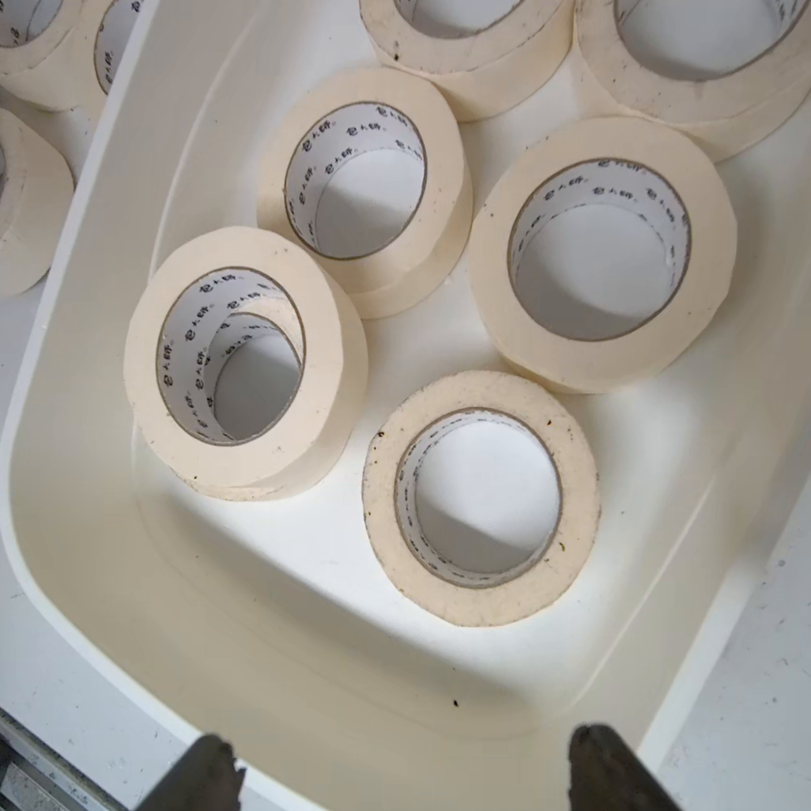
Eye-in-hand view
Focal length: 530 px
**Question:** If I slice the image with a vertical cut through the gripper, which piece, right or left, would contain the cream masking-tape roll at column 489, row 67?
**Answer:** right

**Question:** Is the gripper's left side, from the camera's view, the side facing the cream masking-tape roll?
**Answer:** no

